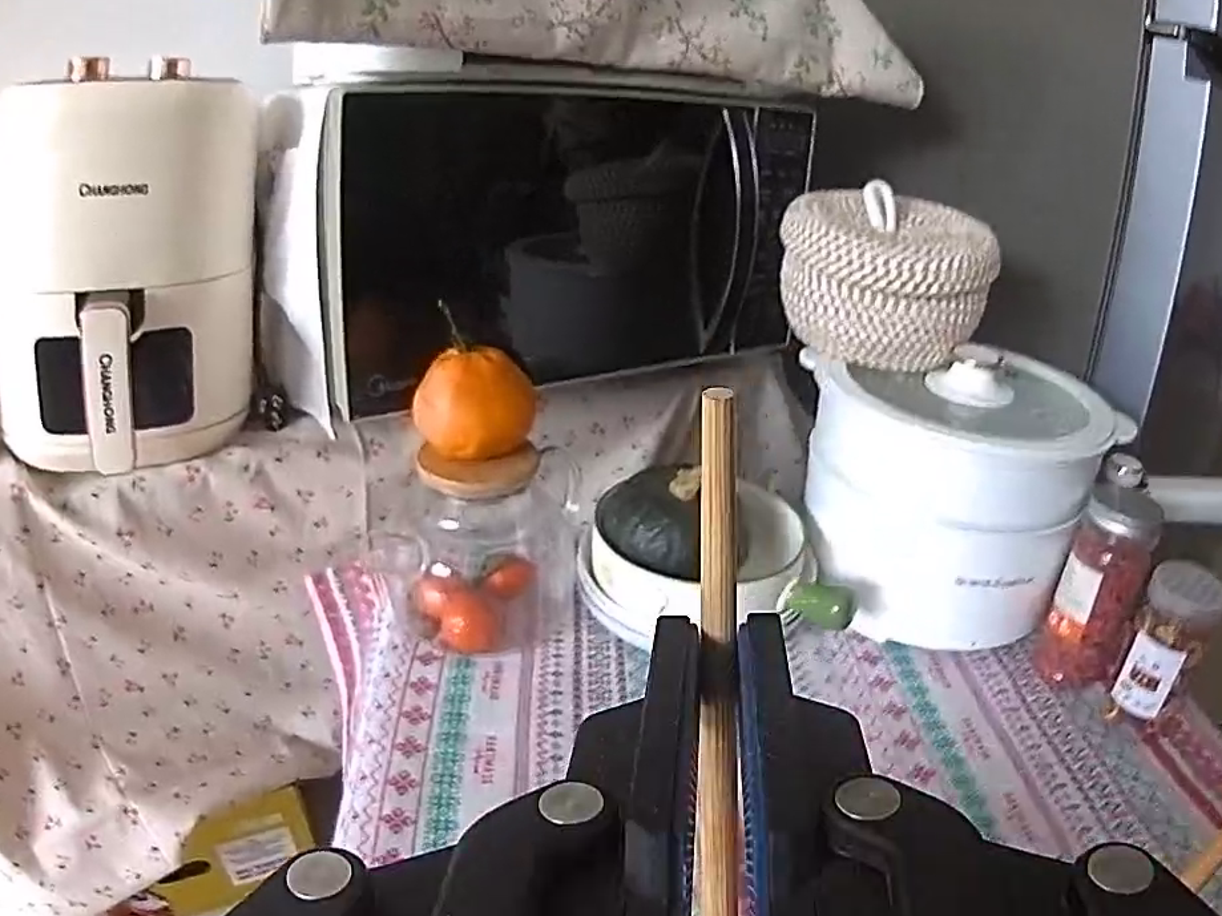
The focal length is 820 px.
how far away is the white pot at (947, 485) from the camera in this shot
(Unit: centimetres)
~52.7 centimetres.
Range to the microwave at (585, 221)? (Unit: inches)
~25.6 inches.
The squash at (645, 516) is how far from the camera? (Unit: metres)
~0.549 metres.
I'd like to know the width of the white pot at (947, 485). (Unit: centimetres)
~20.8 centimetres.
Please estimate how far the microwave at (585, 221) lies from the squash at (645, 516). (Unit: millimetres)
~258 millimetres.
